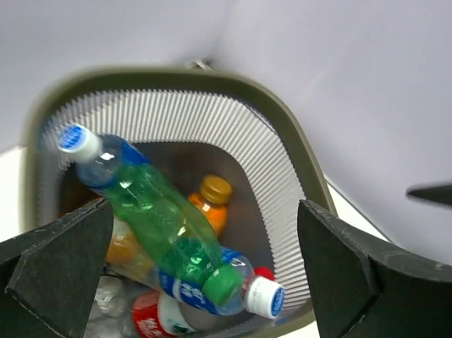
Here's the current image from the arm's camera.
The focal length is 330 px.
Of the bottle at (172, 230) and the blue label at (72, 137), which is smaller once you account for perspective? Answer: blue label
To get to the bottle, must the blue label move right or left in the picture? Answer: right
Pretend the robot grabs the bin at (200, 122) and brings it to the blue label. Does the gripper carry it left or right in the frame? Answer: left
With the blue label as the fixed target, is the bottle moved down or up in the image? Answer: up
